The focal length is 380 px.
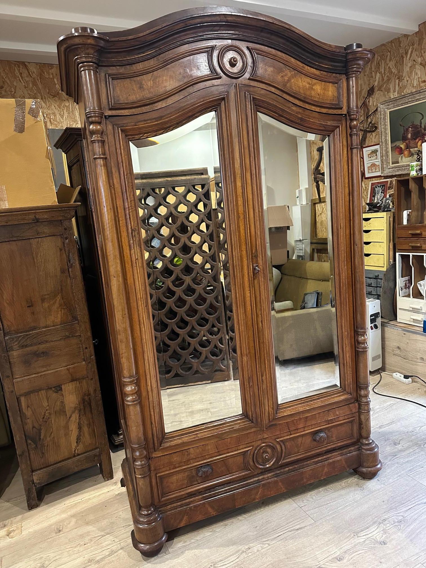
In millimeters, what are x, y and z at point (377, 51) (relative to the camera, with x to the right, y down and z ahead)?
(1347, -1907, 3129)

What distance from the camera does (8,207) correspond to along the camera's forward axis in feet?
5.71

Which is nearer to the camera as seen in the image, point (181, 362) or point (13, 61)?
point (181, 362)

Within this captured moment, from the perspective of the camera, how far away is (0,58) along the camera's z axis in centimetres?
260

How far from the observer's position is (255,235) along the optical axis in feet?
4.89

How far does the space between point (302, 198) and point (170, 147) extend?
0.58m

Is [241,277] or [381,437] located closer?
[241,277]

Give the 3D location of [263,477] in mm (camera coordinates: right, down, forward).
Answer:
(213, 822, 1625)

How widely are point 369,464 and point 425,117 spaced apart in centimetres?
246

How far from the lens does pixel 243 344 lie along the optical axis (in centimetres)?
155

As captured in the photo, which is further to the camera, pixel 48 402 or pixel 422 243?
pixel 422 243

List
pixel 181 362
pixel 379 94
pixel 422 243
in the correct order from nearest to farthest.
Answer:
pixel 181 362 < pixel 422 243 < pixel 379 94

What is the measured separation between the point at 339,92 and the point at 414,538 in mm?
1770

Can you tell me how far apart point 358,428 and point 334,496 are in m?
0.31

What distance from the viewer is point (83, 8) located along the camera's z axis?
2.25 meters

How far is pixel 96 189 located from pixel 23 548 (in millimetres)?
1525

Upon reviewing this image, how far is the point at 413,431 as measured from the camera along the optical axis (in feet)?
7.00

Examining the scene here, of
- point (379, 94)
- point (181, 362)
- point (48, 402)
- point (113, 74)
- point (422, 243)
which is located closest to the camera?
point (113, 74)

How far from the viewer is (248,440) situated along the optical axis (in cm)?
158

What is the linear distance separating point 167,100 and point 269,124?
403 mm

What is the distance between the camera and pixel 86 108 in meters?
1.27

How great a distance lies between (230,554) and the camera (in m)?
1.45

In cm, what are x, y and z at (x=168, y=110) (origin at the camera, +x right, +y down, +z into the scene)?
(-16, -61, 135)
